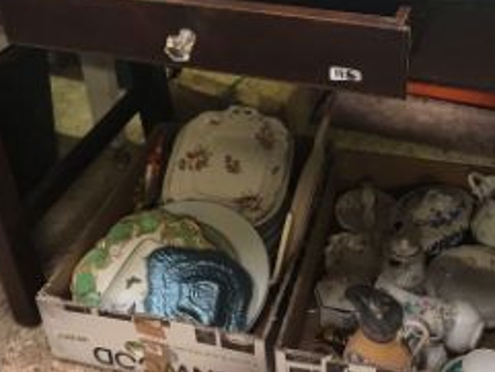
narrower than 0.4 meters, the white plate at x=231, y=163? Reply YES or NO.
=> YES
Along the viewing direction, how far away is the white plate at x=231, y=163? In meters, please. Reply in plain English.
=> It's 1.77 meters away.
